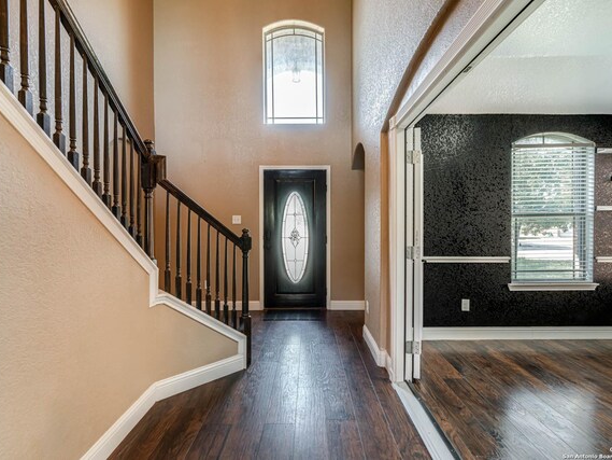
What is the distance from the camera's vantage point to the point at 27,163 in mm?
1352

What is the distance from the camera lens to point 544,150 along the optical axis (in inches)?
144

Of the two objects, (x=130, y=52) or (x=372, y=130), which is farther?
(x=130, y=52)

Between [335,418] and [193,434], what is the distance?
0.86 m

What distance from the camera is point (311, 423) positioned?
2.13m

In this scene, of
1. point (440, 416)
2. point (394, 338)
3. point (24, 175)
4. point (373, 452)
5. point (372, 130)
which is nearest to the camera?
point (24, 175)

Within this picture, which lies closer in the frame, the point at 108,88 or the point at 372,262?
the point at 108,88

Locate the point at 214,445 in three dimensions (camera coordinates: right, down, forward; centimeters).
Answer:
(-51, 121, 193)

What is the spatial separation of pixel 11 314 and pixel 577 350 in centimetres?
429

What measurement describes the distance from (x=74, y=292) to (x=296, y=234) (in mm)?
3454

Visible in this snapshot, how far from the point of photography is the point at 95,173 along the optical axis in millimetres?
1898

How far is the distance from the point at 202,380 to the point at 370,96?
3.02 m

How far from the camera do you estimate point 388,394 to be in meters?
2.48

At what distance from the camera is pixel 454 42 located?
153cm

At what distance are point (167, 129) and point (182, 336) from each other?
11.0ft

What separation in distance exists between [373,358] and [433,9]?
8.74 ft

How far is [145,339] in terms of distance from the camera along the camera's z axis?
224cm

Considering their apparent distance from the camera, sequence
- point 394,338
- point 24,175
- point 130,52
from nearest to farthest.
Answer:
point 24,175 → point 394,338 → point 130,52

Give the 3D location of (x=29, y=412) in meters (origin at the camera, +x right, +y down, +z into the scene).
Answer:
(-1.08, 0.71, 1.36)

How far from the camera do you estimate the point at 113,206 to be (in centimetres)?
199

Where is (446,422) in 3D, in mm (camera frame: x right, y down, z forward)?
(873, 1192, 2113)

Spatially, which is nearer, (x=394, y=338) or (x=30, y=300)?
(x=30, y=300)

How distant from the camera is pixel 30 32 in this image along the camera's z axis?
280 cm
